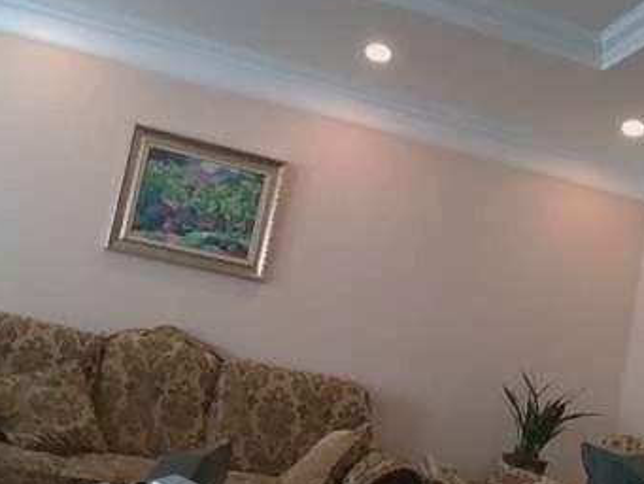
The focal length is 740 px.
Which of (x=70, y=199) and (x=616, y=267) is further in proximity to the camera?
(x=616, y=267)

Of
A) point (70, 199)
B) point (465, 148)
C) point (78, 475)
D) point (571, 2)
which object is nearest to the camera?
point (78, 475)

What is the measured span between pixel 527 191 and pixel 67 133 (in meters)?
2.547

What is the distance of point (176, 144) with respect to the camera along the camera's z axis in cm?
392.9

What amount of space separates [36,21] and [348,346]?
90.56 inches

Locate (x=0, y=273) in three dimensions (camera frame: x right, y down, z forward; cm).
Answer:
(-155.9, 15.7, 370.5)

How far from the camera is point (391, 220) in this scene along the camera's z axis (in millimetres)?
4132

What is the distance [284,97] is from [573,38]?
5.073 ft

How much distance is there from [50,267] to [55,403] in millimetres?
819

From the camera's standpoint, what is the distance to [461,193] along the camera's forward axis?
4.235 meters

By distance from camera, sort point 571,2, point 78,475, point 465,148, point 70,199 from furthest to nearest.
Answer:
point 465,148 → point 70,199 → point 571,2 → point 78,475

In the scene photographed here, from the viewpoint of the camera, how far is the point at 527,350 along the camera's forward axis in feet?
13.758

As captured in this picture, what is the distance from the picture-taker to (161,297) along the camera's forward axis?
3.839m

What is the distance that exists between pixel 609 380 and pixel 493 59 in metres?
2.067

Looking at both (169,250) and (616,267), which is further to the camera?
(616,267)

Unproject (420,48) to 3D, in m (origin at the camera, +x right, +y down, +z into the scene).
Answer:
(0.469, -0.914, 3.537)

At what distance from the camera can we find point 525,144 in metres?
4.340

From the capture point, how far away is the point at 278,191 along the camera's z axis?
3.994m

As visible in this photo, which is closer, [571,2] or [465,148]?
[571,2]

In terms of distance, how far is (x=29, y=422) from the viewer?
306.1 cm

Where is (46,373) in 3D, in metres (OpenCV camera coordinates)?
(-1.211, 0.582, 3.312)

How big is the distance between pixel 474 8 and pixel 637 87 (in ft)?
2.992

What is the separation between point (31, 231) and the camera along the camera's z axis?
3.754 m
